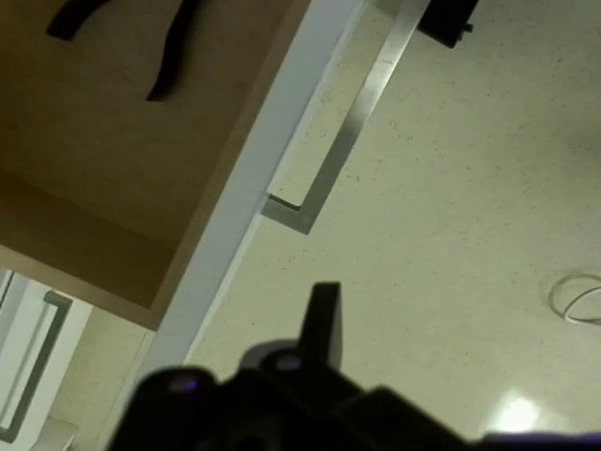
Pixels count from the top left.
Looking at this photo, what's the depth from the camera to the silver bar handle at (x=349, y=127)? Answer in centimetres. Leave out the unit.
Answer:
35.0
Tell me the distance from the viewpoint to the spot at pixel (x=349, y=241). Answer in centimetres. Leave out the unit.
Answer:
109.5
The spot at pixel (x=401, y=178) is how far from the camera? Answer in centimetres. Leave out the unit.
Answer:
105.7
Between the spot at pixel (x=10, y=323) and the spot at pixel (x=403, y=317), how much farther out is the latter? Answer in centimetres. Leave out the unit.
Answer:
39.6
